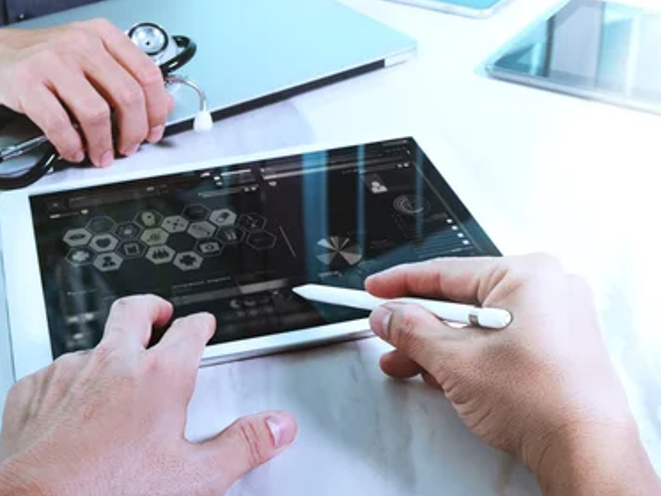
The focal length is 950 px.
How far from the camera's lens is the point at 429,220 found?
28.2 inches

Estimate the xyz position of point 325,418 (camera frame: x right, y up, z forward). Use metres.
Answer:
(0.00, -0.10, 0.56)

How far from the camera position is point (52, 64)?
79 cm

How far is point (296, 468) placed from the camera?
0.53 m

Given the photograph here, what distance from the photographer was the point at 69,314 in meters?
0.63

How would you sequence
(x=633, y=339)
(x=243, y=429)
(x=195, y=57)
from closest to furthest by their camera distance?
(x=243, y=429)
(x=633, y=339)
(x=195, y=57)

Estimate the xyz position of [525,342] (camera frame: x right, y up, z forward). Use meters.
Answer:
(0.11, -0.05, 0.55)

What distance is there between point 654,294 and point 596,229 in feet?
0.27

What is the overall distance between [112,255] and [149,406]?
181 millimetres

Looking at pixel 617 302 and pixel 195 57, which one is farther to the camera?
pixel 195 57

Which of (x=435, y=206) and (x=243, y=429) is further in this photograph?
(x=435, y=206)

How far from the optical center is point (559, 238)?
0.72 metres

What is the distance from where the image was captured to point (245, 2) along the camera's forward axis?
3.39ft

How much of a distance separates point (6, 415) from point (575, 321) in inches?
13.2

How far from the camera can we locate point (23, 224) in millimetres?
714

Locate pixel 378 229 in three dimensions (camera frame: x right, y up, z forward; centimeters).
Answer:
(4, 1, 71)

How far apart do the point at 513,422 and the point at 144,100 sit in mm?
434

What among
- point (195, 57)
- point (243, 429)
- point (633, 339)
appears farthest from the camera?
point (195, 57)

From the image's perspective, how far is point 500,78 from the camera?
936mm

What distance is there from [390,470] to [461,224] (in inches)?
9.3

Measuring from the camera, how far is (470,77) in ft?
3.09

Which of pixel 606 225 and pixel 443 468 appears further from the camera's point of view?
pixel 606 225

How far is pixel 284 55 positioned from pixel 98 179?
0.24 m
